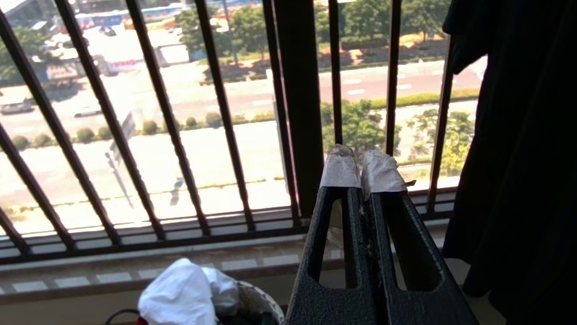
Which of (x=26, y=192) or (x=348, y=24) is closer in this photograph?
(x=348, y=24)

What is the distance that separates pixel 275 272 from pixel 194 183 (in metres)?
0.321

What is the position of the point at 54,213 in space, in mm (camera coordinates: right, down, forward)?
(-601, 134, 1119)

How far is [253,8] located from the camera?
840 mm

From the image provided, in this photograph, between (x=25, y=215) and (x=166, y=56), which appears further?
(x=25, y=215)

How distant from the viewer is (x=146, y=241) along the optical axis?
3.883 ft

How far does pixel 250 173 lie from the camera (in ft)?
3.628

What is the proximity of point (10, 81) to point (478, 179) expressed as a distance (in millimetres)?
935

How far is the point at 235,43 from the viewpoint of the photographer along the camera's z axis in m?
0.885

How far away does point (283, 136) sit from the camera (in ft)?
3.367

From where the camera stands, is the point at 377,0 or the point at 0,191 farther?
the point at 0,191

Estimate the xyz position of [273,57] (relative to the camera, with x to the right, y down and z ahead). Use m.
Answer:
(-0.030, -0.220, 0.894)

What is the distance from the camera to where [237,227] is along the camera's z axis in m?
1.172

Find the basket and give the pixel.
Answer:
[262,304]

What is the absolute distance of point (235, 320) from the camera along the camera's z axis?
928 millimetres

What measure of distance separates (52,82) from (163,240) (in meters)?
0.487

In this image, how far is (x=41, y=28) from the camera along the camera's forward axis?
84.6 cm

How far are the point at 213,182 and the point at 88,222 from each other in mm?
382
